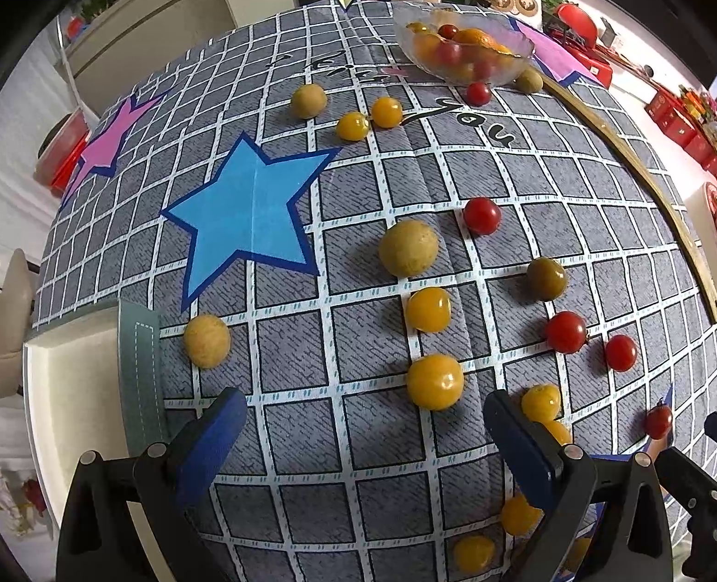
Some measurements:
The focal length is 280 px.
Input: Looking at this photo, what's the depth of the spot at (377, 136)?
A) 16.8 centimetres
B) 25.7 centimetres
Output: A) 16.8 centimetres
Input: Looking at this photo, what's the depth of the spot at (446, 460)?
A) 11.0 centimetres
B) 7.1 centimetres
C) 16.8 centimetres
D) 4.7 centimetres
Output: A) 11.0 centimetres
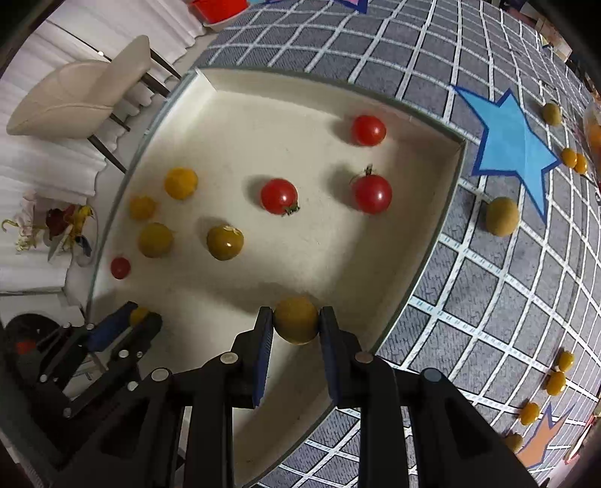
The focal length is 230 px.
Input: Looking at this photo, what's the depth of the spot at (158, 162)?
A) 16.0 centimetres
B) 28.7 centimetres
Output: A) 16.0 centimetres
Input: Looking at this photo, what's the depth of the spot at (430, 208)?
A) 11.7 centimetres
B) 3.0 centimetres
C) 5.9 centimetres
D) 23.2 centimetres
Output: A) 11.7 centimetres
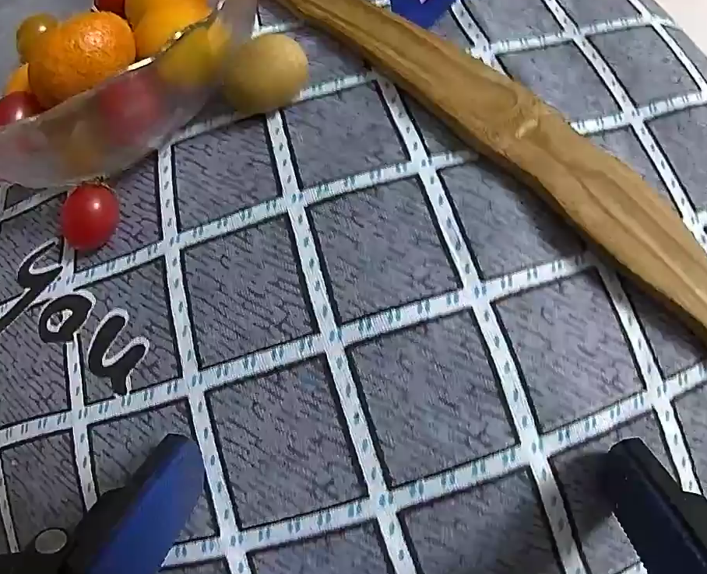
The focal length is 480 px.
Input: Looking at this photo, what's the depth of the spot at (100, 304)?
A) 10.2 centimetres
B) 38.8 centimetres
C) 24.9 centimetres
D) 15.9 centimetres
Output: A) 10.2 centimetres
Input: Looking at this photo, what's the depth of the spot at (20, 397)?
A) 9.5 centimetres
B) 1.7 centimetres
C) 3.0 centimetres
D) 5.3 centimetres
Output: A) 9.5 centimetres
